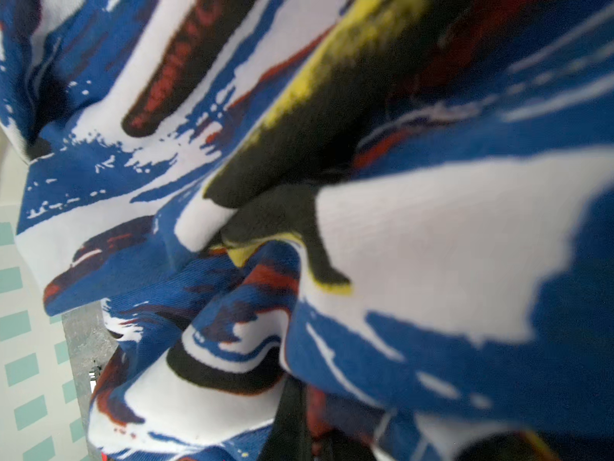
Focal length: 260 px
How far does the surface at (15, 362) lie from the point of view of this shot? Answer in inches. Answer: 17.0 inches.
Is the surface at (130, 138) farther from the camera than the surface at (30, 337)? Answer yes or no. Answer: No.
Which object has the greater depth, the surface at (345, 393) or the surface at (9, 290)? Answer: The surface at (9, 290).
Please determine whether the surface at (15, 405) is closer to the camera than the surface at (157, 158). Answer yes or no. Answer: No.
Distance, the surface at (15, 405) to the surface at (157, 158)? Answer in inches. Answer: 23.8 inches.
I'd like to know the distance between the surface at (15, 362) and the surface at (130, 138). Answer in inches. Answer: 22.7 inches.
